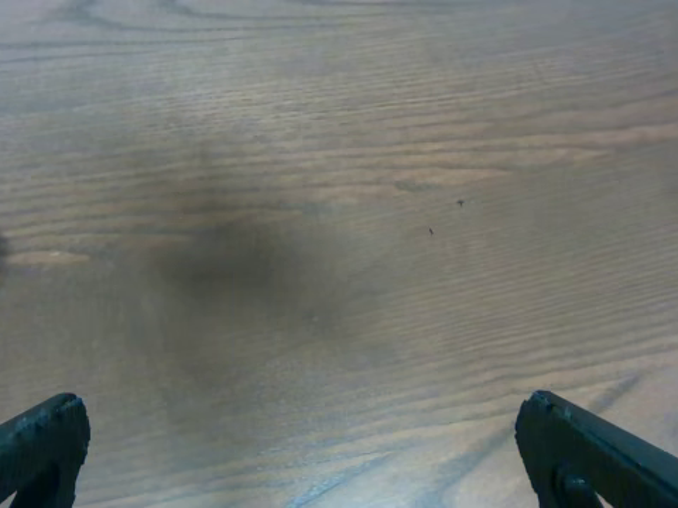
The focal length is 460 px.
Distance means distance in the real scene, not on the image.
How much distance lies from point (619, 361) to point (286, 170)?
28.9 centimetres

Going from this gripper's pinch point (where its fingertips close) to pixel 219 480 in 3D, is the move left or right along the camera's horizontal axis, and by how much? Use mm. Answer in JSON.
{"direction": "left", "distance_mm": 66}

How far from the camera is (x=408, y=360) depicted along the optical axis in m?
0.33

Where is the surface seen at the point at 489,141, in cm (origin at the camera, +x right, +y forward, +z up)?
(13.1, 41.1, 9.8)

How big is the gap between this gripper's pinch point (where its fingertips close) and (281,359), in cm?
22.3

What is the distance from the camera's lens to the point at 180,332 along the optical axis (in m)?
0.31

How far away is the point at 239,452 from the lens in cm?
28.6

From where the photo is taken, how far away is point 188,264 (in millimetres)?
328

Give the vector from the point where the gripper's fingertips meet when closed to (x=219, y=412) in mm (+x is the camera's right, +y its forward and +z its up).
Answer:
(-70, 198, -69)

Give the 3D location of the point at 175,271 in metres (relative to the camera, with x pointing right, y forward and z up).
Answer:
(-0.118, 0.324, -0.013)

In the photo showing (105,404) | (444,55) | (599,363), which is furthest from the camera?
(444,55)

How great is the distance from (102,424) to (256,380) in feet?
0.33

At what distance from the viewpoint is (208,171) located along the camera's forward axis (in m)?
0.36

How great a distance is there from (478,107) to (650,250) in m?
0.18

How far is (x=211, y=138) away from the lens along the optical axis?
37.3cm

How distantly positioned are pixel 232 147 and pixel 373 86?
0.14 metres

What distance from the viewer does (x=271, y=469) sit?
285 millimetres

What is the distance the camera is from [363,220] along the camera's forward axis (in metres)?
0.36

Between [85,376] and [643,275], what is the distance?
0.42 meters

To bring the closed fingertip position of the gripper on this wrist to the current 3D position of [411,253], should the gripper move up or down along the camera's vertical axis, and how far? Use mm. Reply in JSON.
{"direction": "up", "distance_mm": 35}

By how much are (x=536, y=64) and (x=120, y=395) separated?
0.46 meters

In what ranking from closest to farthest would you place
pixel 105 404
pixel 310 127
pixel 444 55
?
pixel 105 404 → pixel 310 127 → pixel 444 55

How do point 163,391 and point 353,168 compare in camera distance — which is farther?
point 353,168

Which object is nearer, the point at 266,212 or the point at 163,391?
the point at 163,391

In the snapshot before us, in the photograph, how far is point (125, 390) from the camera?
289mm

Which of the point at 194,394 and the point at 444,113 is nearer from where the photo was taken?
the point at 194,394

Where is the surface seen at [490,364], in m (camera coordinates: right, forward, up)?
(0.107, 0.332, -0.079)
